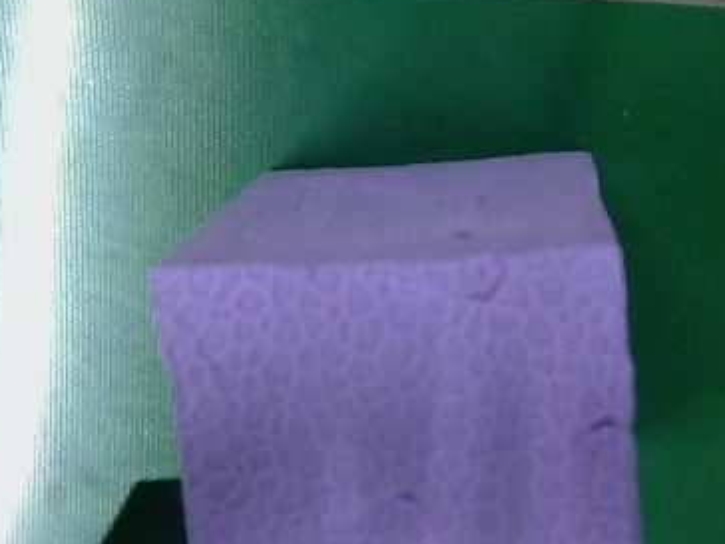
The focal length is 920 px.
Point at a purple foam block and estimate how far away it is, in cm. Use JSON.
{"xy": [395, 341], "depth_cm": 11.9}
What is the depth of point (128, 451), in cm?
18.1
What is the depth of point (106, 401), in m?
0.180
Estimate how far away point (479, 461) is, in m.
0.120
